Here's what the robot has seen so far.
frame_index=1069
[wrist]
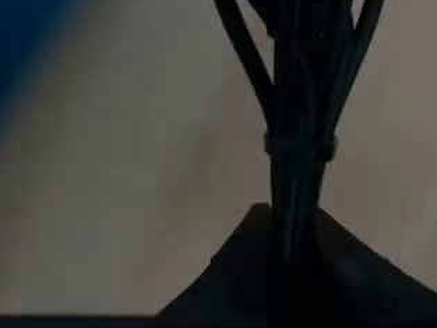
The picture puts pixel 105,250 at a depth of 18.4 cm.
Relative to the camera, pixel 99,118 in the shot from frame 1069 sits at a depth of 17.5 cm.
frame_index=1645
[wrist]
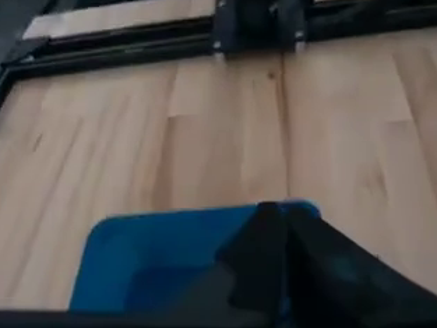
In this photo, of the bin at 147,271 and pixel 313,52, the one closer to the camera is the bin at 147,271.
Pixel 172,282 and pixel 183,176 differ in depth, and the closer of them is pixel 172,282.
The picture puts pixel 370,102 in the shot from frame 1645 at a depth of 50.7 cm.
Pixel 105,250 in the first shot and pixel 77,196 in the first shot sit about 2.4 cm from each other.
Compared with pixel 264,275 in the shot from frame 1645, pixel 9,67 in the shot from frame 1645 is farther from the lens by 61.9 cm.
